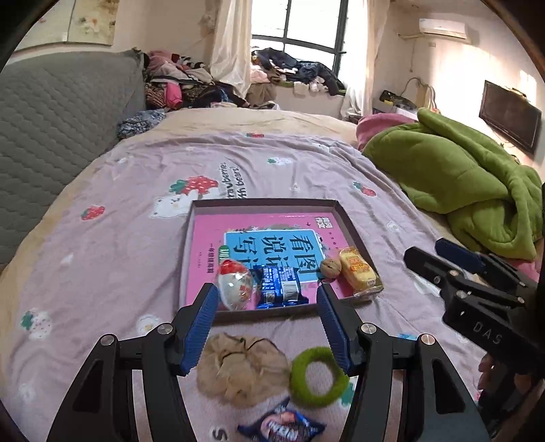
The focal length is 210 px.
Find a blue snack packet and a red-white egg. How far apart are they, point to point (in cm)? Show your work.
Blue snack packet: pixel (279, 287), depth ≈ 27.5 cm
Red-white egg: pixel (235, 284), depth ≈ 25.3 cm
Difference in the image plane ≈ 5.7 cm
Depth difference = 27.5 - 25.3 = 2.2 cm
Total distance = √(difference in the image plane² + depth difference²) = √(5.7² + 2.2²) = 6.1 cm
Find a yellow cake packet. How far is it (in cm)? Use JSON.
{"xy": [359, 271], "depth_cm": 29.3}
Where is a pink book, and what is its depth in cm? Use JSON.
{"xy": [204, 245], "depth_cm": 34.7}
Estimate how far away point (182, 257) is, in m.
0.299
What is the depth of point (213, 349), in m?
0.204
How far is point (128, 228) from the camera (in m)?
0.349
